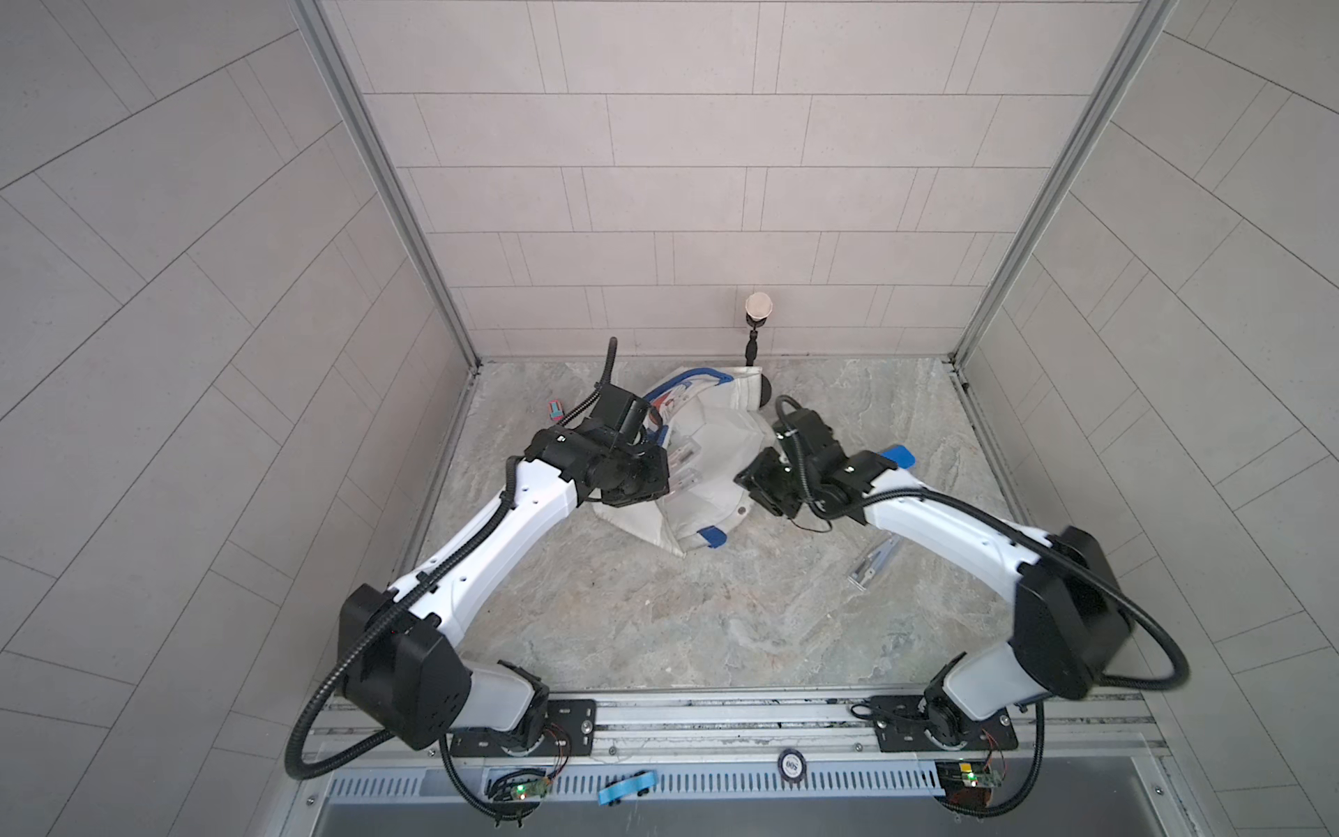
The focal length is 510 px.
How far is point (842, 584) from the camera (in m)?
0.882
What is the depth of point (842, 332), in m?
1.213
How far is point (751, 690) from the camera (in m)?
0.784
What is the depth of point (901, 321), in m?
1.185
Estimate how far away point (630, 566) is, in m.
0.901
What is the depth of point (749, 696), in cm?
77.4
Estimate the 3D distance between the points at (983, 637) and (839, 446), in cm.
45.1
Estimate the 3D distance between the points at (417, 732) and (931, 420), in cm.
103.8
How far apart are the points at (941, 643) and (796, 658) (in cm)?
23.4
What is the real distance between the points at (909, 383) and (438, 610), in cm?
106.1
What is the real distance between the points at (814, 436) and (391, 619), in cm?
48.3
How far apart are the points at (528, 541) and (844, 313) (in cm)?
90.3
